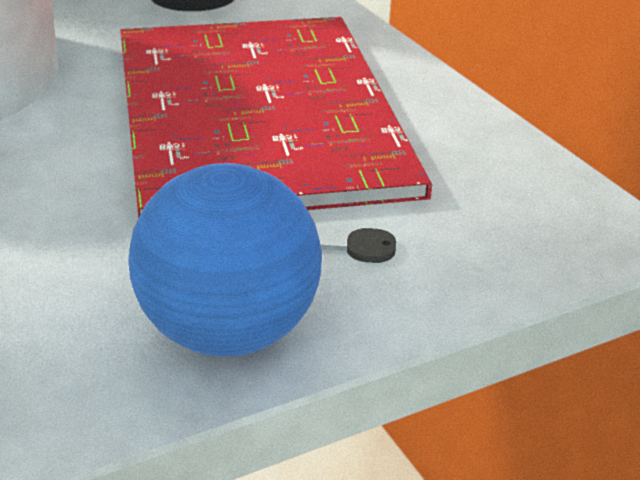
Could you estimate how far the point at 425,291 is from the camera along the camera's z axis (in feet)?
1.445

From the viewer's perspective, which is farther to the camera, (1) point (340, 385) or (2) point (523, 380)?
(2) point (523, 380)

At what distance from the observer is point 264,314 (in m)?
0.367

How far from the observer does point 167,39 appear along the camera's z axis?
2.046 feet

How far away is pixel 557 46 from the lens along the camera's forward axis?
1.021m

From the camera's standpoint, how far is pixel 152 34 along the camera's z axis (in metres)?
0.629

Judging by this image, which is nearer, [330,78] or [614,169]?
[330,78]

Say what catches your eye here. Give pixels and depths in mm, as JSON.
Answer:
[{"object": "ball", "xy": [225, 259], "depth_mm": 358}]

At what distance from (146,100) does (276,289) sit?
0.746 feet

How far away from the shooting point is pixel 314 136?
53.0 cm

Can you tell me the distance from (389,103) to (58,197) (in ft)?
0.638

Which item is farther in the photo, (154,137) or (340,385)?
(154,137)

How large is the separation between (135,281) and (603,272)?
0.207m

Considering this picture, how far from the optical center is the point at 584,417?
1.138 m

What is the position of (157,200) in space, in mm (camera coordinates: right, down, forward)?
(-59, -14, 376)

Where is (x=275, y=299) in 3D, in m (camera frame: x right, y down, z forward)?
(-0.016, 0.021, 0.367)

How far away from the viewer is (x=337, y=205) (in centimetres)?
49.2

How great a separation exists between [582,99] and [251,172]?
0.696 meters
